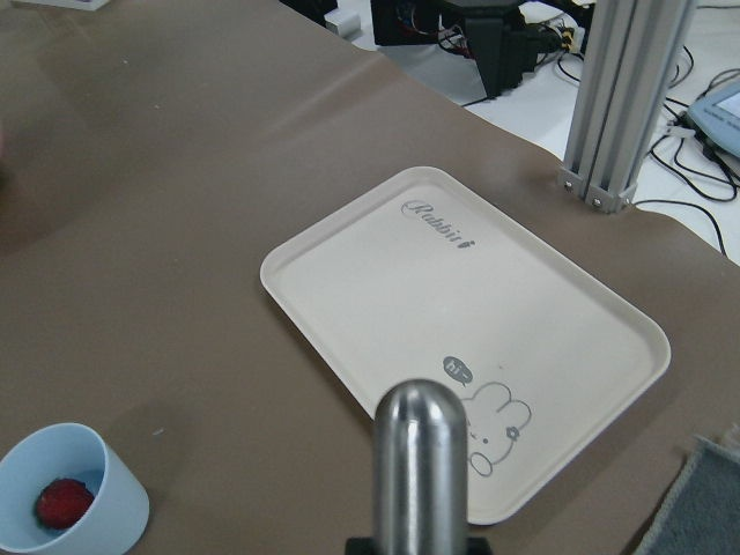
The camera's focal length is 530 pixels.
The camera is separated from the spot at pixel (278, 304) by 19.3 inches.
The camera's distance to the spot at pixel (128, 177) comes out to 24.9 inches.
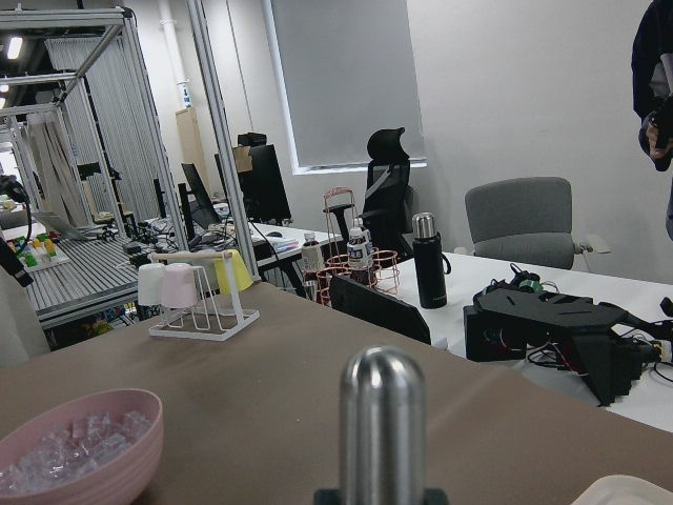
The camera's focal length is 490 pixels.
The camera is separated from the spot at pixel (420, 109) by 122.3 inches.
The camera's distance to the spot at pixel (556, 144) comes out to 96.4 inches.
